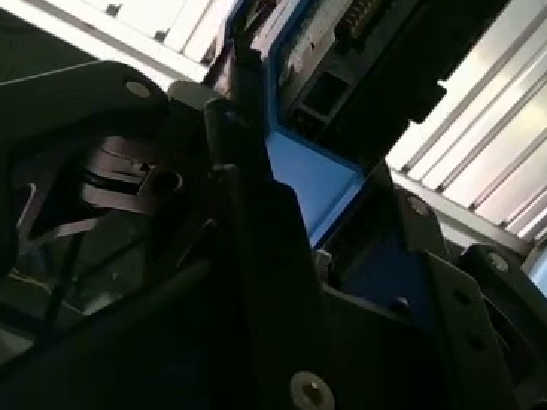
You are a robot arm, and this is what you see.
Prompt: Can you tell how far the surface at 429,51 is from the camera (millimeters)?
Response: 111 millimetres

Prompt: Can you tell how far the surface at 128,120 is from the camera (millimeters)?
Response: 100 millimetres

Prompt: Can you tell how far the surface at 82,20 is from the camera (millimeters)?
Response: 429 millimetres

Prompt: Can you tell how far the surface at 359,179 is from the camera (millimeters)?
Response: 125 millimetres

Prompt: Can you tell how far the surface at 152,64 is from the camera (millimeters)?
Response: 455 millimetres

